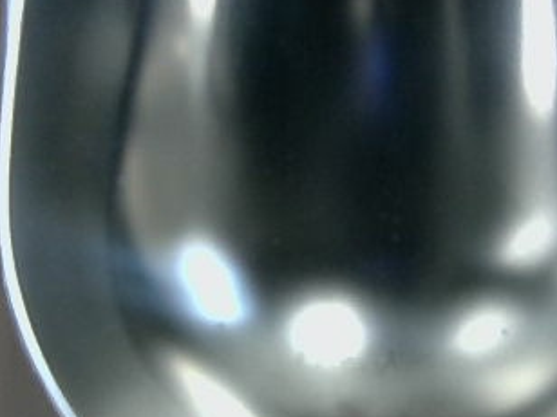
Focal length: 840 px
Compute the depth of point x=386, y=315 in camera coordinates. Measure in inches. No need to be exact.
5 in
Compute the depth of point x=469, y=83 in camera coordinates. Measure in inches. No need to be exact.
5 in
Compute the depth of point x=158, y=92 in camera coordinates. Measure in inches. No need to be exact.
5 in
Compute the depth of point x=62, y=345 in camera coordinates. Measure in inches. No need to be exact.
5 in
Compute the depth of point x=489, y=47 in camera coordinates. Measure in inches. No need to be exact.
5 in
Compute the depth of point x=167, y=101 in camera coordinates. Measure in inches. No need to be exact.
5 in
